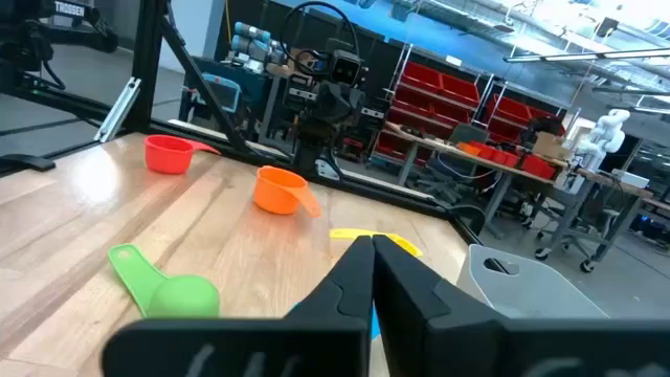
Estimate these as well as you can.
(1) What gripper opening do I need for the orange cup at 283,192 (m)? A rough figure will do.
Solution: approx. 0.09 metres
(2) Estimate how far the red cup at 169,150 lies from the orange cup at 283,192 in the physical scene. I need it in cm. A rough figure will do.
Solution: approx. 20 centimetres
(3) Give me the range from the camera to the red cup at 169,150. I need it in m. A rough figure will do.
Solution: approx. 0.53 metres
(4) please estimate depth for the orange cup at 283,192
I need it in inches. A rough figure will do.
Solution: approx. 20 inches
